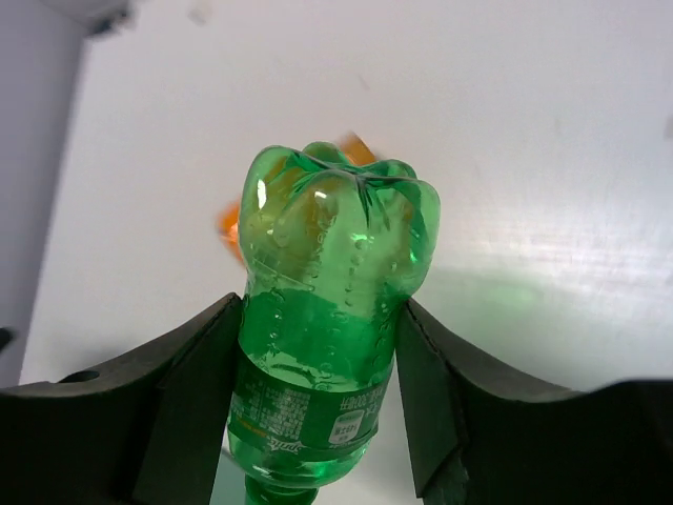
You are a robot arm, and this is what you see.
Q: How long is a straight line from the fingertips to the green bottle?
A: 4.6 centimetres
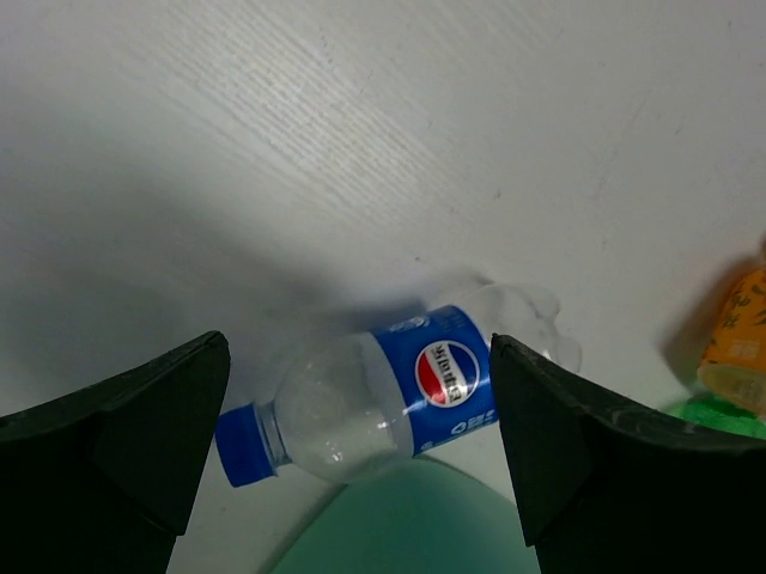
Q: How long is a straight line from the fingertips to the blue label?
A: 5.2 centimetres
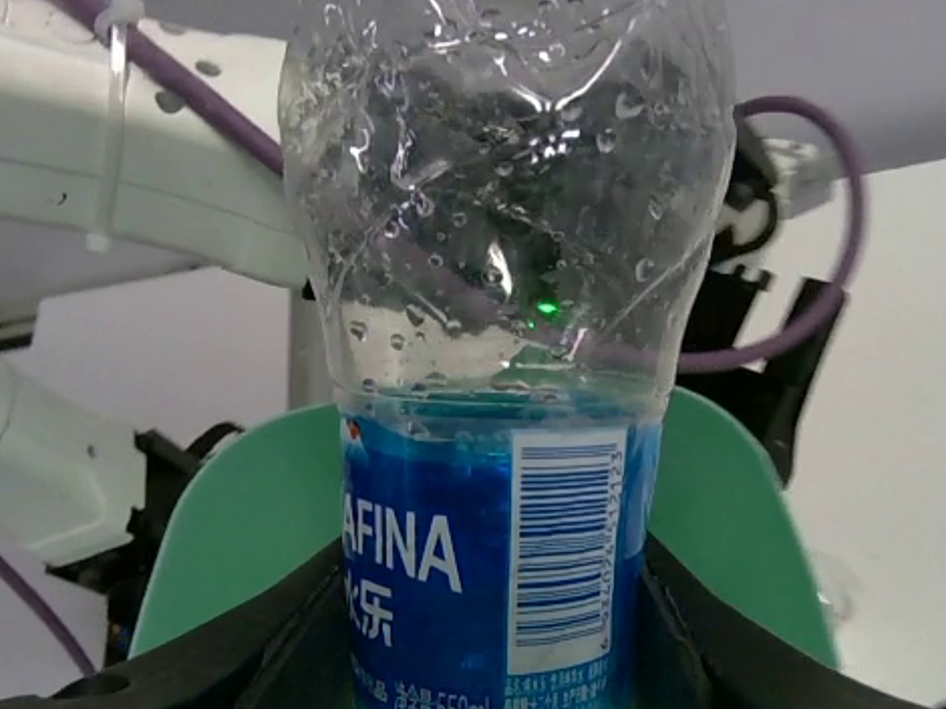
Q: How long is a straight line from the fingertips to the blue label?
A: 5.3 centimetres
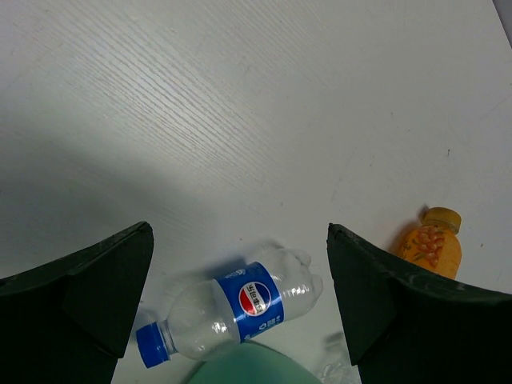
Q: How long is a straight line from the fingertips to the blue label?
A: 12.4 centimetres
